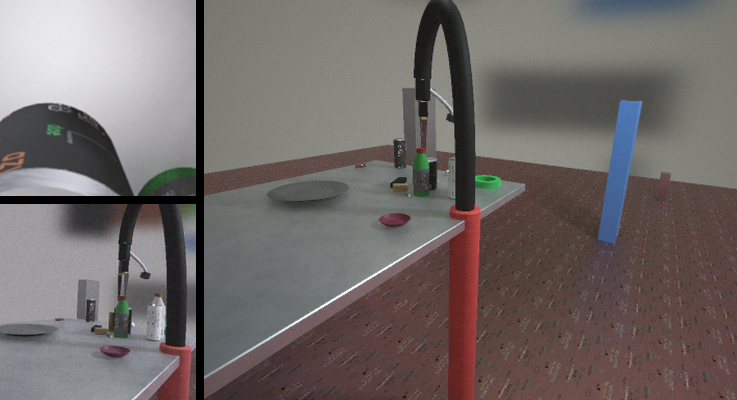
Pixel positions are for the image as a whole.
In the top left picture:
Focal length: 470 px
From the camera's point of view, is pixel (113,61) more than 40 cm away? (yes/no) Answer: No
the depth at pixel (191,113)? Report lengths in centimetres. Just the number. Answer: 24.8
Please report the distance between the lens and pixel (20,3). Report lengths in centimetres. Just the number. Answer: 23.1
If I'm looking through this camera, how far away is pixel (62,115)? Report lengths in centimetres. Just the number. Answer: 21.1
